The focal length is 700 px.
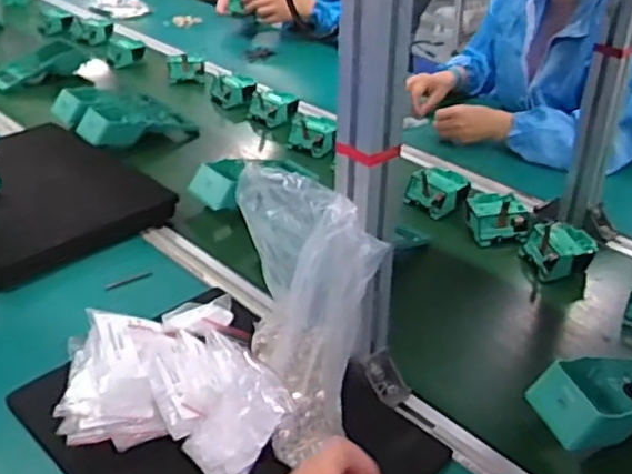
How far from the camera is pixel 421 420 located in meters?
0.680

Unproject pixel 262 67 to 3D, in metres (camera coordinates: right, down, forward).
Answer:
(-0.115, -0.370, 1.543)

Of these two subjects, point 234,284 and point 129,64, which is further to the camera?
point 129,64

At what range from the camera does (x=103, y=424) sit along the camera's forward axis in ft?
2.040

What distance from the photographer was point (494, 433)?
663mm

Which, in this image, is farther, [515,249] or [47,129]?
[47,129]

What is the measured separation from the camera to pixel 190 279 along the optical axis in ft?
2.839

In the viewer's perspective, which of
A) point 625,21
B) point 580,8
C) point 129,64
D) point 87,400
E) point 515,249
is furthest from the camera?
point 129,64

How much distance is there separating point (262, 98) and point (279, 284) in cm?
67.5

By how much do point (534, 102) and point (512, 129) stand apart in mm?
70

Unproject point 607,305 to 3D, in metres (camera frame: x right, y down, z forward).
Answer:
(0.346, 0.082, 0.815)

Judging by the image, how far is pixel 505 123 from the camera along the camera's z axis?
113.0 cm

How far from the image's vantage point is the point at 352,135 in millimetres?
578

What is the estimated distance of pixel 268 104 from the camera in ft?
4.117

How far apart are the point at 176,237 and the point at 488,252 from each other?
0.412m

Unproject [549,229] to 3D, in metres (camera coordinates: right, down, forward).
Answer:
(0.303, -0.010, 0.893)

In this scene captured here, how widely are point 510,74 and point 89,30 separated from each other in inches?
37.80

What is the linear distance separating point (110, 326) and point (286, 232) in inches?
7.60

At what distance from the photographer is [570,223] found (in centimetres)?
94.9

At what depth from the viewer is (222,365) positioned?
0.670 metres

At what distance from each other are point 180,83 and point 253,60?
19.0 cm

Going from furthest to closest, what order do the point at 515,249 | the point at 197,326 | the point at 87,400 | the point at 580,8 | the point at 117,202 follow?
the point at 580,8 → the point at 117,202 → the point at 515,249 → the point at 197,326 → the point at 87,400

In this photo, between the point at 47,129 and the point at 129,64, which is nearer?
the point at 47,129
